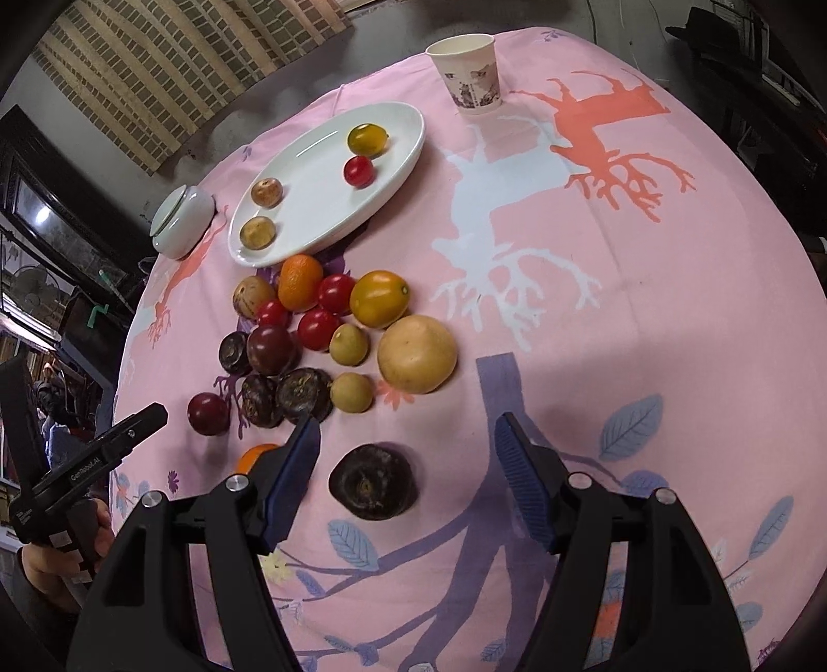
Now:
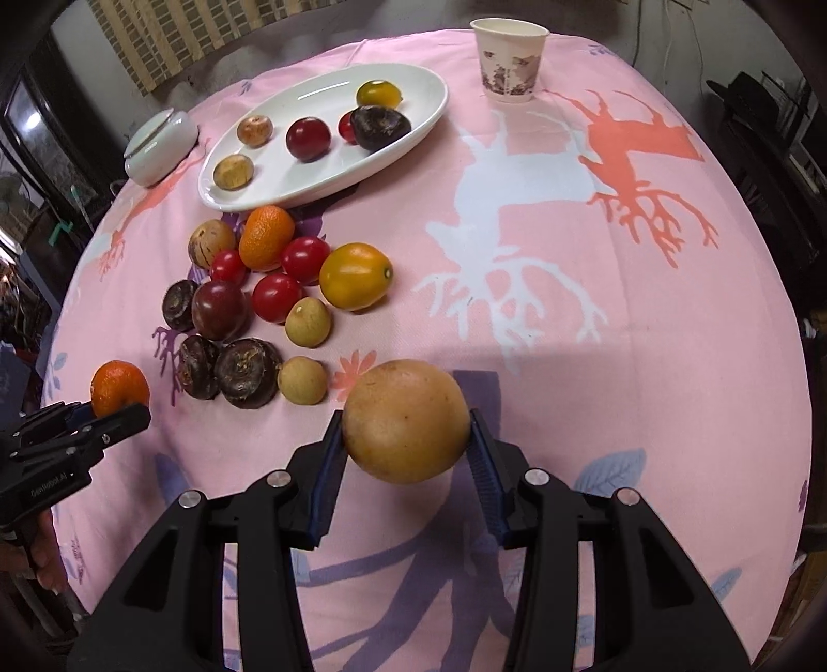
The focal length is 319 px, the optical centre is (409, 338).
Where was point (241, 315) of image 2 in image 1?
[291, 350]
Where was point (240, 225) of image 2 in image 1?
[274, 277]
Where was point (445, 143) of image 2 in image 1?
[434, 167]
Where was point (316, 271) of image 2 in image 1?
[347, 301]
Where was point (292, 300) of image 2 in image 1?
[332, 328]
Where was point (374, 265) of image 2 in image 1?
[393, 286]
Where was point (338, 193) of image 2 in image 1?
[353, 232]
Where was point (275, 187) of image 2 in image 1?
[297, 238]
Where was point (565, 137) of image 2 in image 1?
[535, 131]
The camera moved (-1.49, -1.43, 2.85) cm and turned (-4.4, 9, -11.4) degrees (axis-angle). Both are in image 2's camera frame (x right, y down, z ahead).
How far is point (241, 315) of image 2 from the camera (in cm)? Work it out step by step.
In image 1: (291, 350)
Lens distortion: too large to triangulate
Depth by eye ≈ 18.0 cm
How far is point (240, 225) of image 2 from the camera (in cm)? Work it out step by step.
In image 1: (274, 277)
Lens distortion: too large to triangulate
Depth by eye ≈ 23.7 cm
